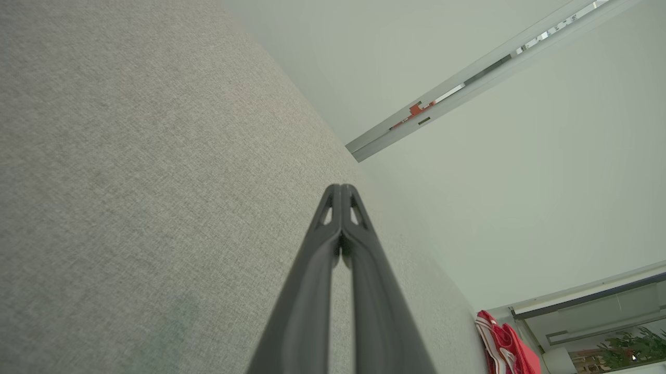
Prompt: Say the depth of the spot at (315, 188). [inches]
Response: 11.9

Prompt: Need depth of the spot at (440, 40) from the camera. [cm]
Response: 60.8

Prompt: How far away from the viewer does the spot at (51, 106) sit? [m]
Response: 0.139

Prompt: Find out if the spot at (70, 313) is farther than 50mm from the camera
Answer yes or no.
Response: Yes.

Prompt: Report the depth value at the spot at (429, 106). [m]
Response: 0.704

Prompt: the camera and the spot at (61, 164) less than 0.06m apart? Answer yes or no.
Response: No.

